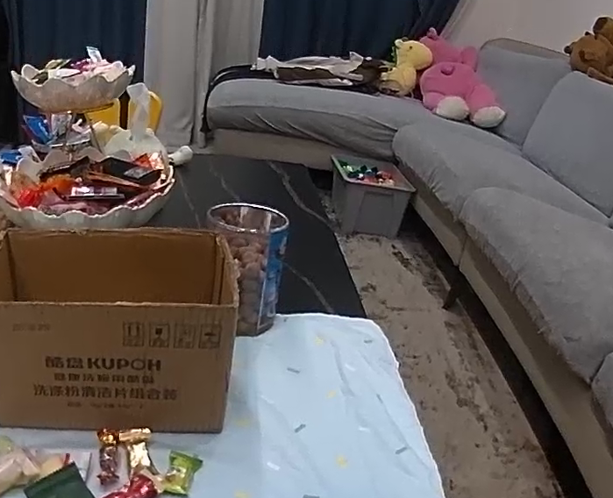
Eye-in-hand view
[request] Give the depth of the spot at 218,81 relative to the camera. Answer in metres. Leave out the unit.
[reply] 2.38
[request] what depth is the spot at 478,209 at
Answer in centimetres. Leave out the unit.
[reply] 141
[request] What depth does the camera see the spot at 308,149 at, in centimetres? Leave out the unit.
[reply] 216
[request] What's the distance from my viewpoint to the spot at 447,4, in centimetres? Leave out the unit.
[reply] 276
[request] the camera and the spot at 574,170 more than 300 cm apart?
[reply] No.
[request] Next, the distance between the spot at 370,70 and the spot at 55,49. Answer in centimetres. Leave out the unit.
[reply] 156
